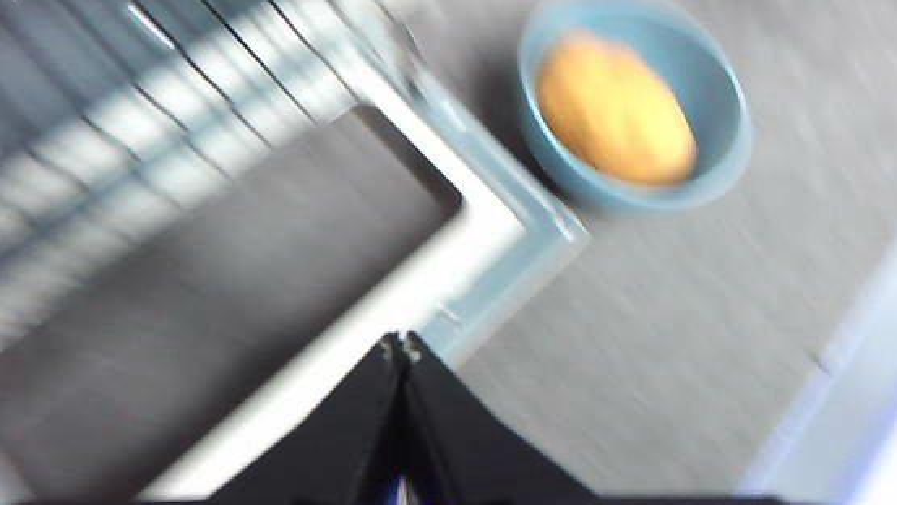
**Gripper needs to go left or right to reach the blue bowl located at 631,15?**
right

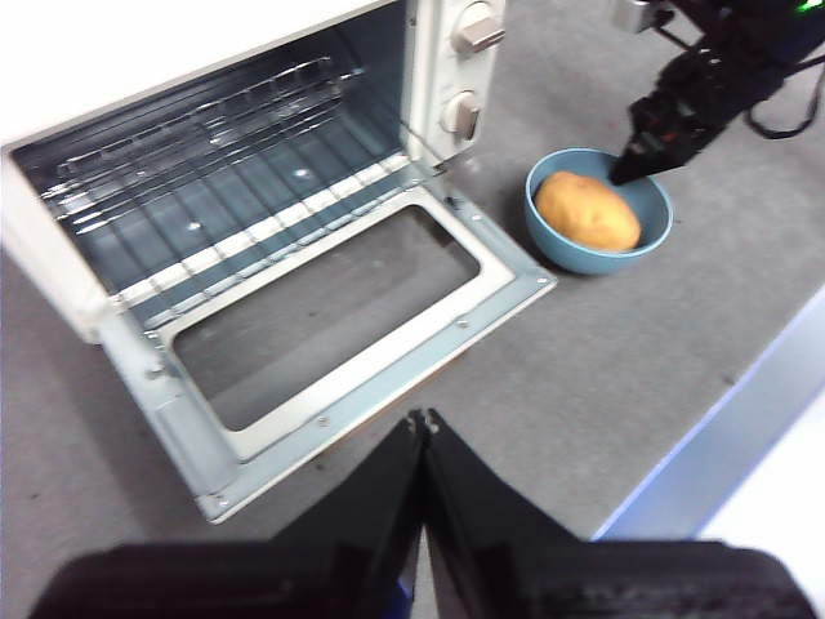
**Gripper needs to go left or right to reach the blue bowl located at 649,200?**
right

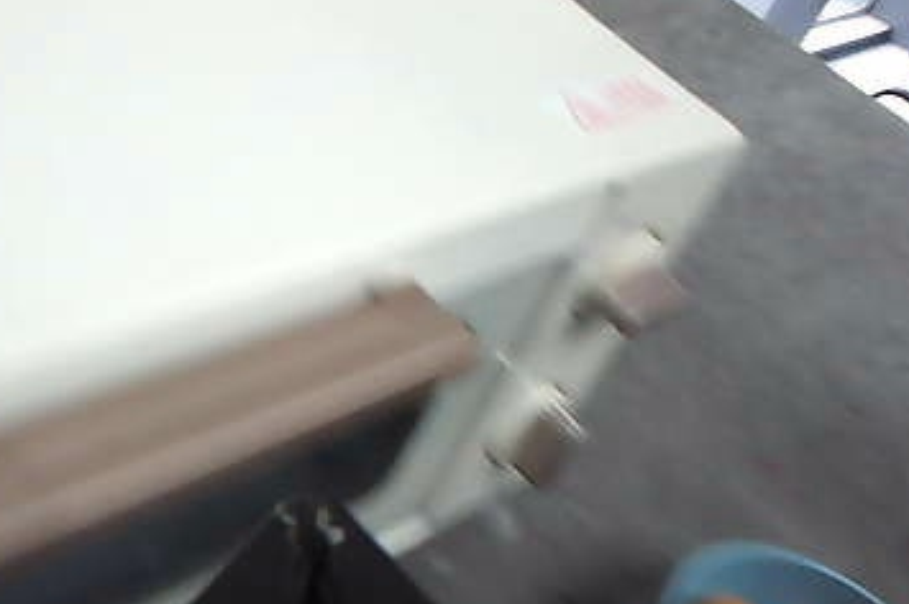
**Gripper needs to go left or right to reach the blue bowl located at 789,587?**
right

